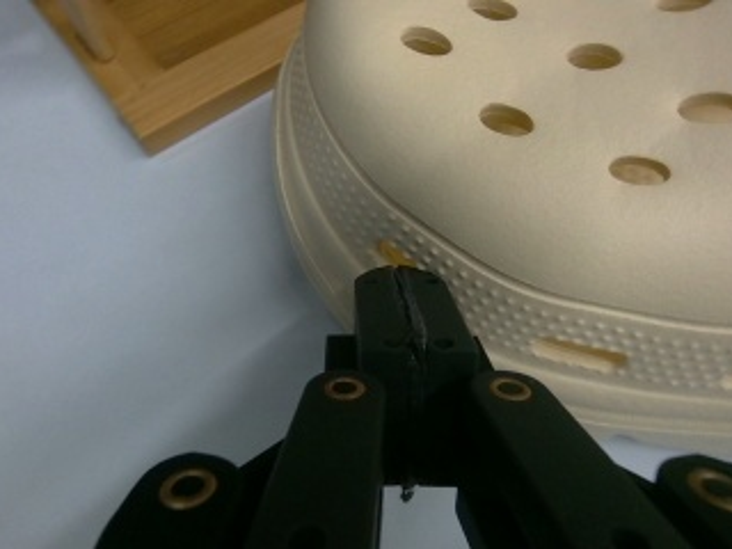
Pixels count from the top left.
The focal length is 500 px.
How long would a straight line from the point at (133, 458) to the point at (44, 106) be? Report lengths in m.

I'd say 0.124 m.

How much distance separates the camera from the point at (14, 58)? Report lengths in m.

0.174 m or so.

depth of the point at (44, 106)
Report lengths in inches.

It's 6.5 in away.

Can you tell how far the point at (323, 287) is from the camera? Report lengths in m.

Approximately 0.130 m.

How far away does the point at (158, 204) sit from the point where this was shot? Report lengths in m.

Estimated at 0.154 m.

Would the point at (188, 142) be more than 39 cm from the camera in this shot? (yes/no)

No.

